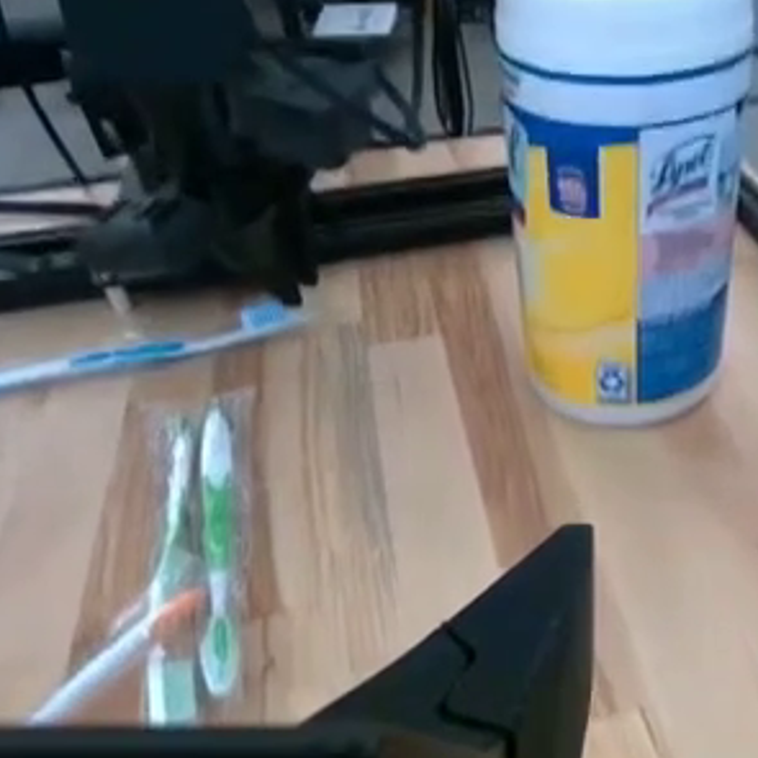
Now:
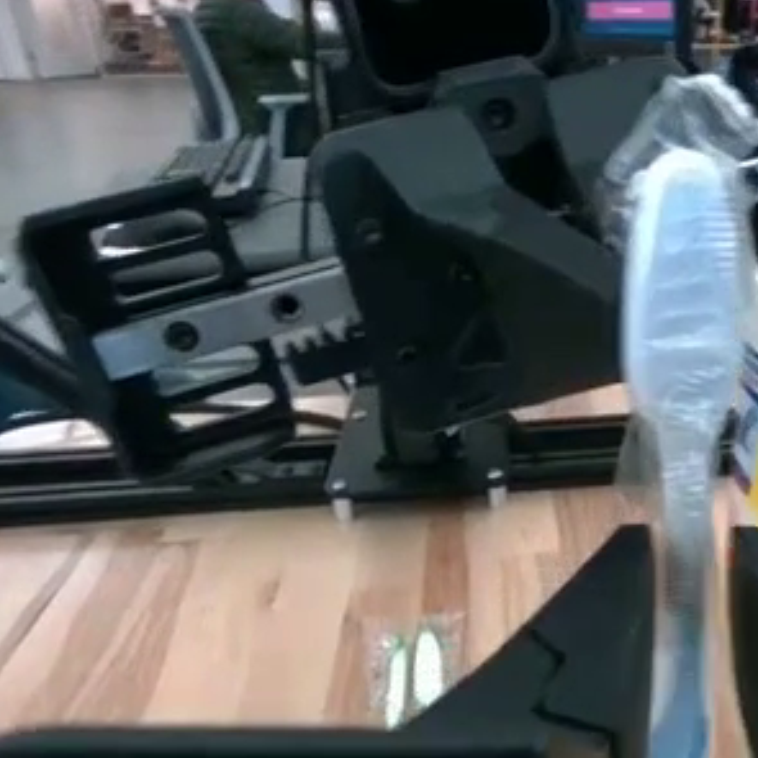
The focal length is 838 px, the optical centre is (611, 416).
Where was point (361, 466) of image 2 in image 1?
[129, 247]
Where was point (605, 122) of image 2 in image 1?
out of view
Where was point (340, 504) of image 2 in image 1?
[114, 294]
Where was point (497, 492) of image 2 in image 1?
[294, 266]
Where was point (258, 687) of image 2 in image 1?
[28, 486]
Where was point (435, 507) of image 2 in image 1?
[226, 289]
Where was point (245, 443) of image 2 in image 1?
moved
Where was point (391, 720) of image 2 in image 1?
[175, 500]
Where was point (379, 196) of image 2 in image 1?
moved
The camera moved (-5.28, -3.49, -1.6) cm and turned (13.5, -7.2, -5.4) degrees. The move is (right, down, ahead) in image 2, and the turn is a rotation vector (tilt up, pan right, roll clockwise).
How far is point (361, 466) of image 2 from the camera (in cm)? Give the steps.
Match in image 1: (129, 247)
Lens distortion: small
Corrected for the turn = (129, 247) rotated by (-13.5, 7.2, 5.4) degrees = (277, 415)
Disparity in x = 277 − 361 = -84 px
Pixels from centre = 277 − 611 = -334 px
Depth = (focal length × move right − pixels from centre × move ahead) / disparity = (838 × (-5.28) − (-334) × (-1.6)) / (-84) = (-4424.64 − 534.4) / (-84) = -4959.04 / (-84) = 59.0 cm
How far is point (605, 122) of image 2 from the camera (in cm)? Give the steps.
Match in image 1: out of view, so can't triangulate
Depth ≈ 16.7 cm
